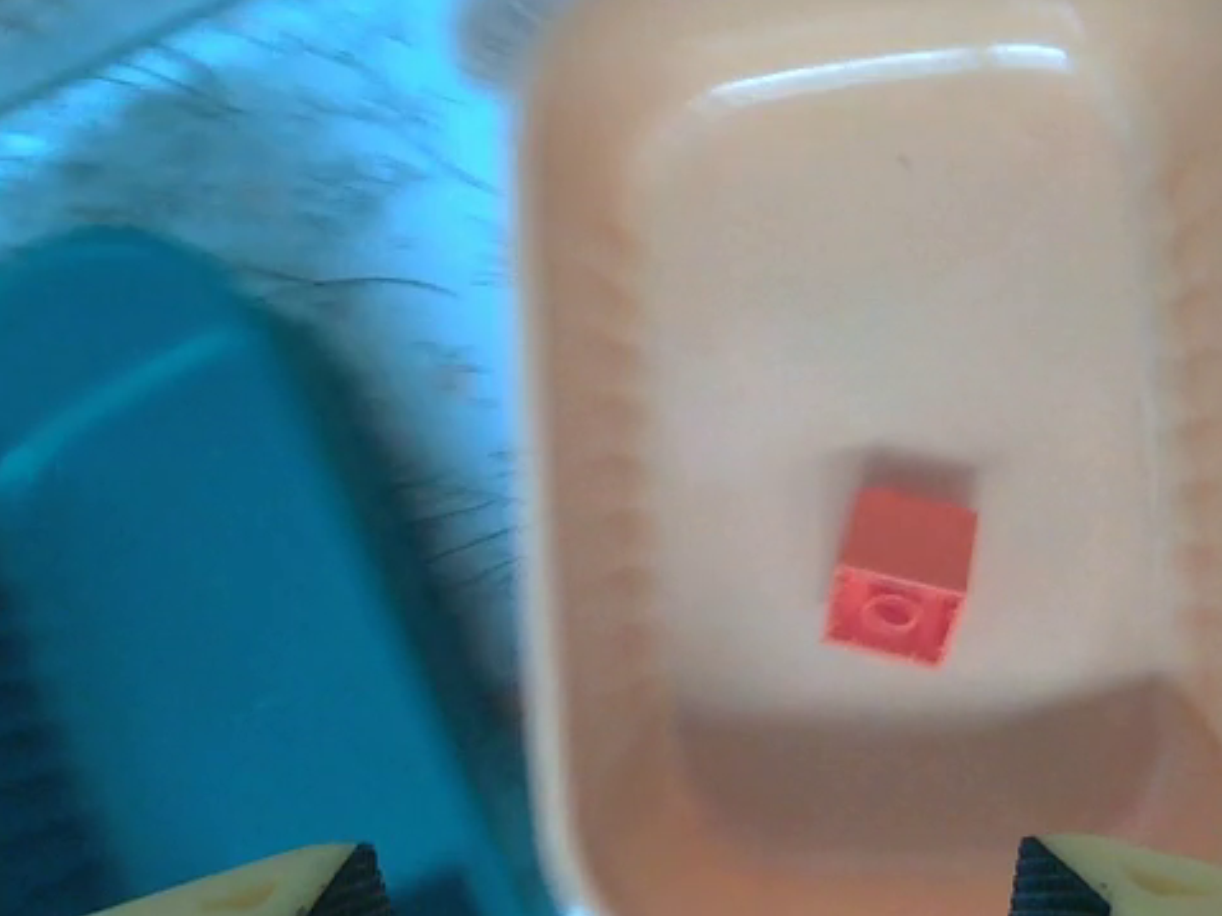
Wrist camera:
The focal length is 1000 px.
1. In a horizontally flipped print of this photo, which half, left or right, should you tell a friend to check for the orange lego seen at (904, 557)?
left
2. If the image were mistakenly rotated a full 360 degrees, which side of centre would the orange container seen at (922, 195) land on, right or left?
right
